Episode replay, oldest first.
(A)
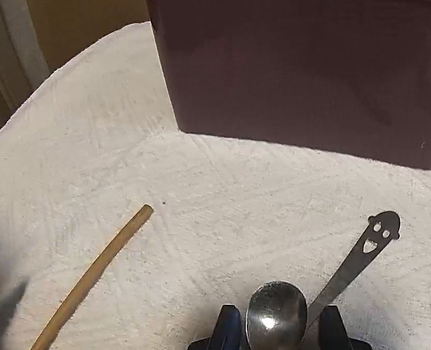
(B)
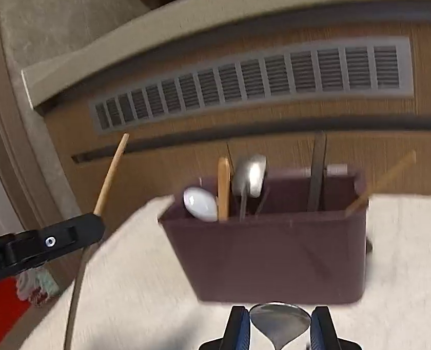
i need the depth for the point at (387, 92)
roughly 36.2 cm
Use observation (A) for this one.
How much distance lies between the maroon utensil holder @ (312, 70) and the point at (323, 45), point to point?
roughly 1.6 cm
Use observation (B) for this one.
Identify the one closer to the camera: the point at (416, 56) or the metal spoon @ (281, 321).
the metal spoon @ (281, 321)
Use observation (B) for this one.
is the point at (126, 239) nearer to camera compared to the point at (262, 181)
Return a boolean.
false
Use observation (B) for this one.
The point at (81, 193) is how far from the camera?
roughly 78.9 cm
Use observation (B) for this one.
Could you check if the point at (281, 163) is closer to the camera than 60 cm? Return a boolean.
true
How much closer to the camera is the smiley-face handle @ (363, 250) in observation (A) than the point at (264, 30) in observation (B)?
27.7 cm
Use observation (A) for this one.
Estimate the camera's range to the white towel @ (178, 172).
roughly 18.6 cm
